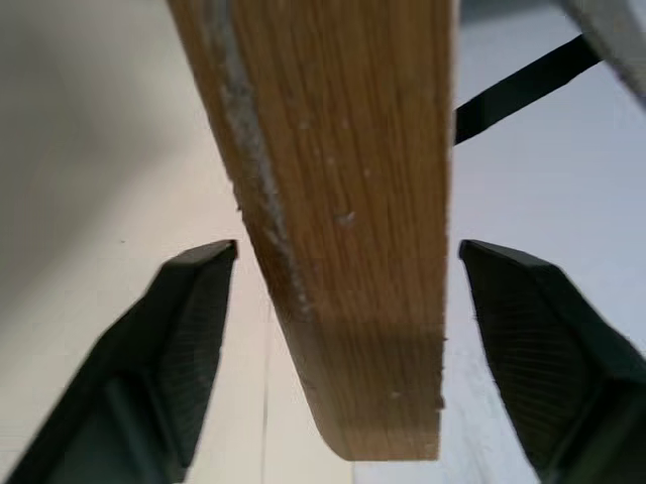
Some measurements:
What depth would a depth sensor at the camera report for pixel (313, 195)? Report lengths in centimetres. Number only. 7.1
What's the distance to pixel (373, 160) from the camera position? Report lengths in centimetres. Number only. 6.6
From the camera's point of view, is pixel (567, 402) or pixel (430, 339) farther away? pixel (430, 339)
what depth is pixel (437, 239) at
Report lengths in centimetres. Number only. 7.4
From where this photo was taken, how far away is pixel (542, 311)? Report lengths in centimetres. Number only. 6.8
Distance of pixel (407, 244) from the lens? Report lengths in centimetres. Number only. 7.4
